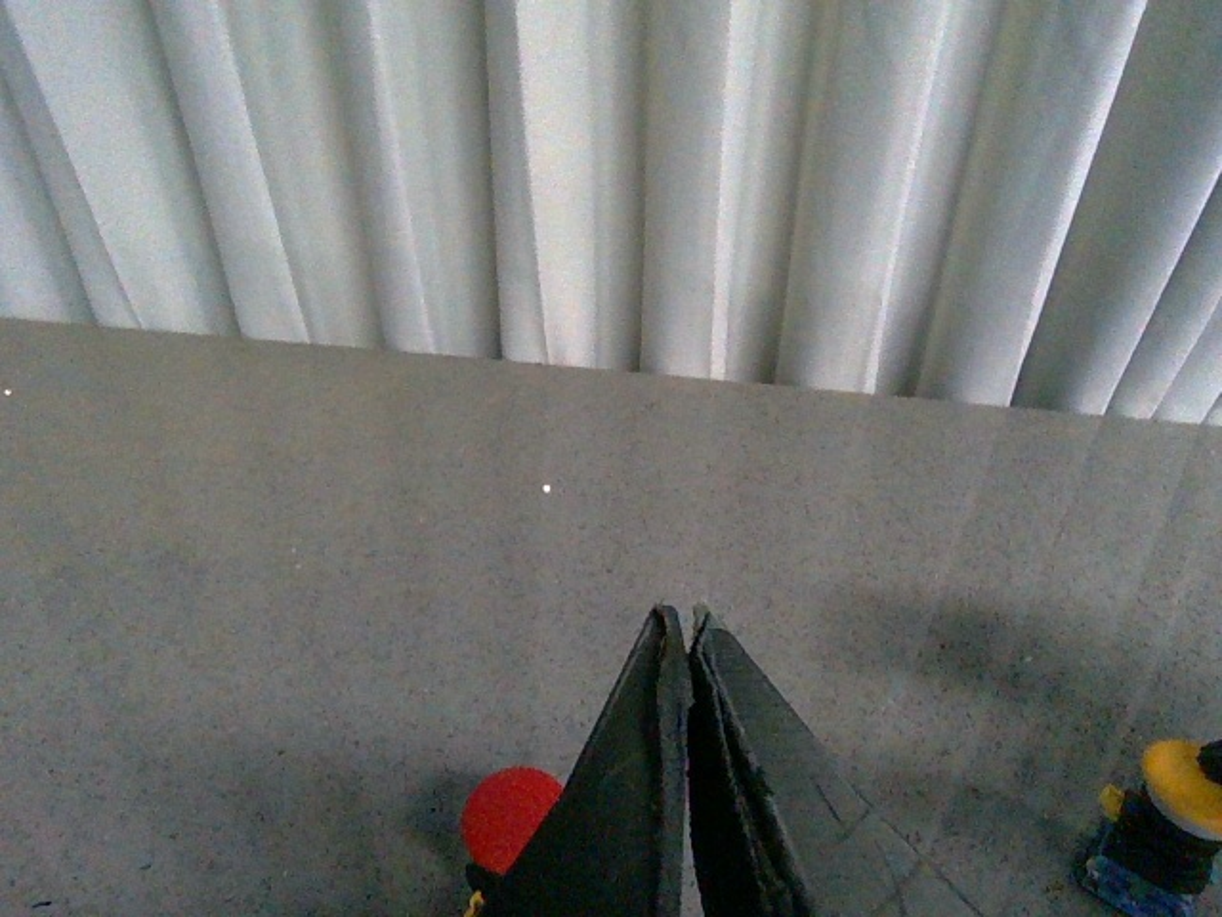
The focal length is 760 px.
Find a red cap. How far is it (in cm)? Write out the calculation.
Position in the image: (508, 818)
Edges: (472, 858), (533, 768)
Apparent size = sqrt((533 - 472)^2 + (858 - 768)^2) = 109 px
True size ≈ 3.6 cm
Depth = focal length * true size / apparent size = 760 * 3.6 / 109 = 25.1 cm
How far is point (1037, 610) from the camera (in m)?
0.456
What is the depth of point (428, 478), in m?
0.569
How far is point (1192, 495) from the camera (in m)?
0.570
